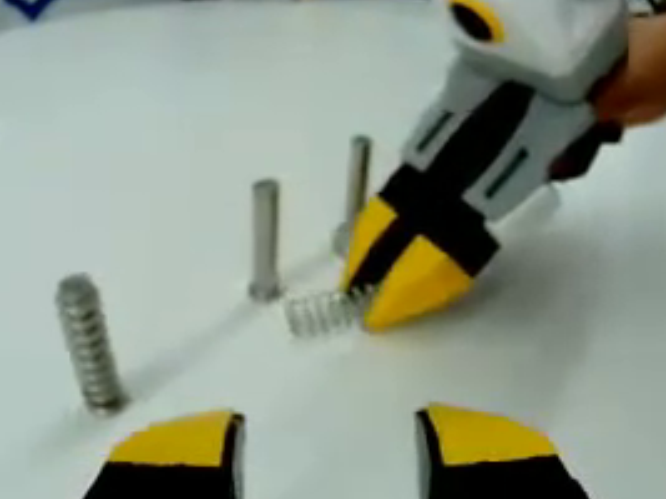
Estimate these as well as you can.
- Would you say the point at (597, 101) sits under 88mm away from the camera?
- No
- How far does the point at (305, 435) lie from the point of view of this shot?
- 18.5cm
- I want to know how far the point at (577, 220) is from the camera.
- 33.1cm
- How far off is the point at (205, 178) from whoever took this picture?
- 35.0cm
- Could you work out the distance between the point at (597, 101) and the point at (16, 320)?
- 27.7cm
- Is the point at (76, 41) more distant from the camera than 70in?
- No
